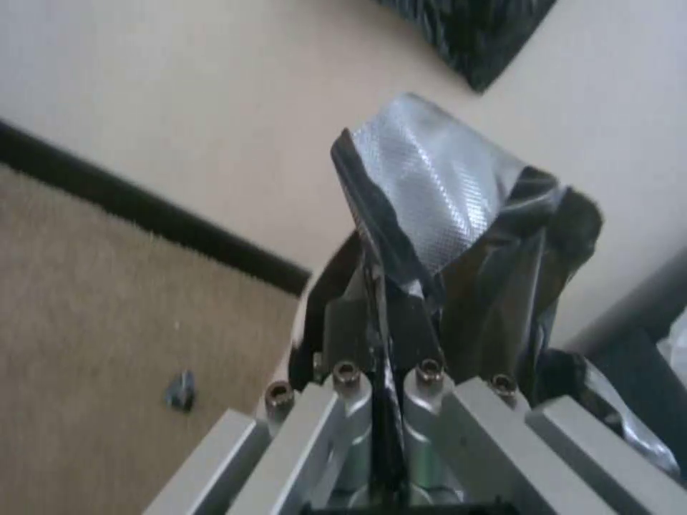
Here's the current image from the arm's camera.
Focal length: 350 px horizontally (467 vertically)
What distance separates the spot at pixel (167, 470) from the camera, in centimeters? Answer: 41.3 centimeters
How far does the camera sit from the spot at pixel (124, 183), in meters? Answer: 0.491 meters
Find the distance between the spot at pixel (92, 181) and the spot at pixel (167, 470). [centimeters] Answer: 31.5 centimeters
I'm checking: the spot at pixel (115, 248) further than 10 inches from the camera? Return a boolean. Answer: True
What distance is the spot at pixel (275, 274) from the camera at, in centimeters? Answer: 60.1 centimeters
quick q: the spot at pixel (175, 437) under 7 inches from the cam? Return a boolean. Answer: False
